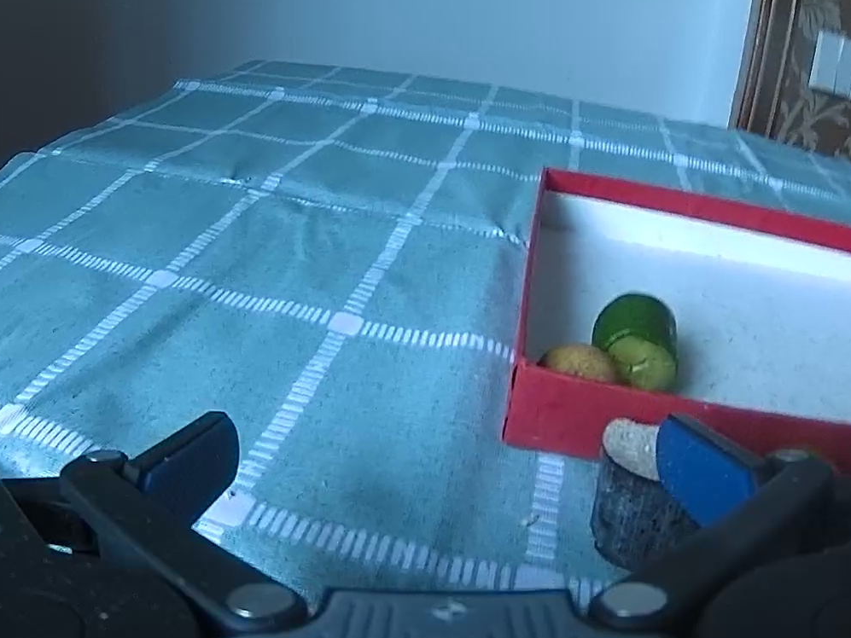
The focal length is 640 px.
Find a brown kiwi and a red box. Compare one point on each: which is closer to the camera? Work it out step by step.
Brown kiwi: pixel (579, 364), depth ≈ 20.2 cm
Red box: pixel (764, 434), depth ≈ 17.8 cm
Comparison: 17.8 < 20.2
Closer: red box
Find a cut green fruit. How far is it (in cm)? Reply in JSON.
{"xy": [638, 337], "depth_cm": 21.6}
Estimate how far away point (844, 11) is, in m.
0.782
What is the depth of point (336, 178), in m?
0.392
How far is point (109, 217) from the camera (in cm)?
31.6
